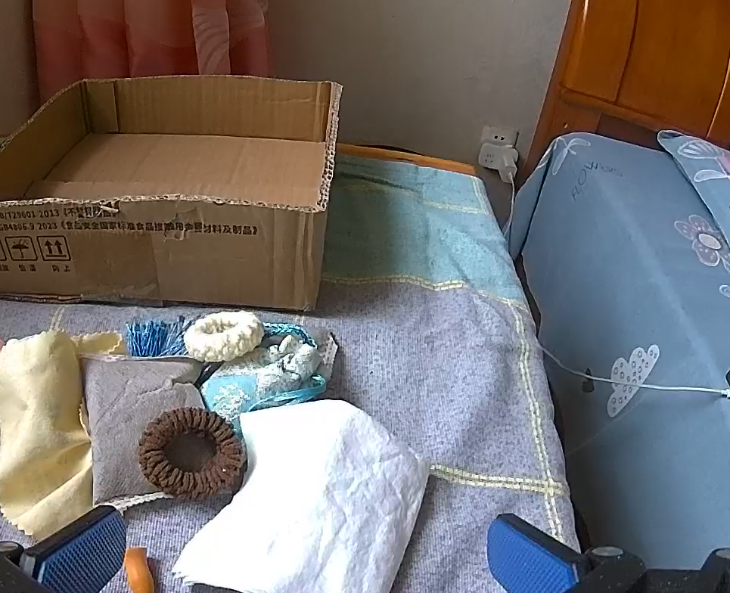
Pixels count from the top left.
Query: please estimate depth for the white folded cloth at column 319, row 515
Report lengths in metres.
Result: Maybe 0.213 m.
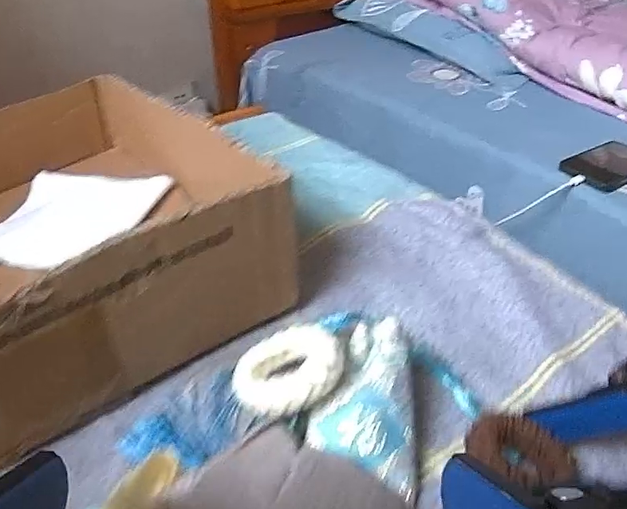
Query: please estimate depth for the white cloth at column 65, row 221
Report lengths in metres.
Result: Maybe 0.334 m.
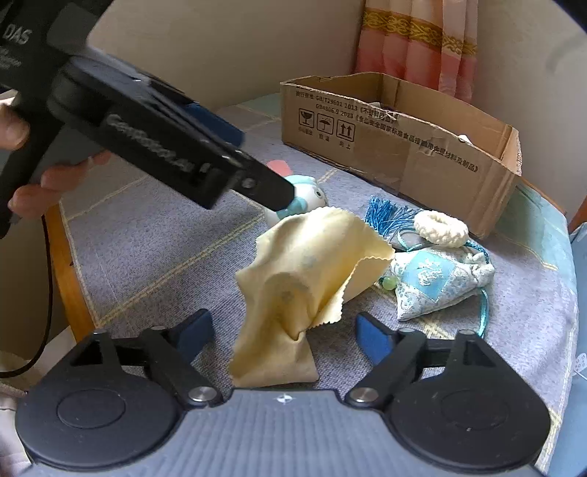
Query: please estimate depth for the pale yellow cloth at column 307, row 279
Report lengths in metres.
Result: Maybe 0.120 m.
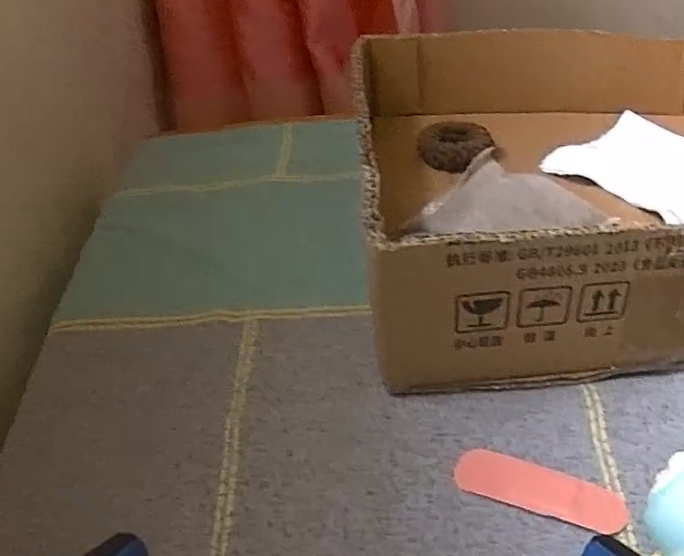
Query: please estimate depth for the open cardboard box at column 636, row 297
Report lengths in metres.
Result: Maybe 0.247 m.
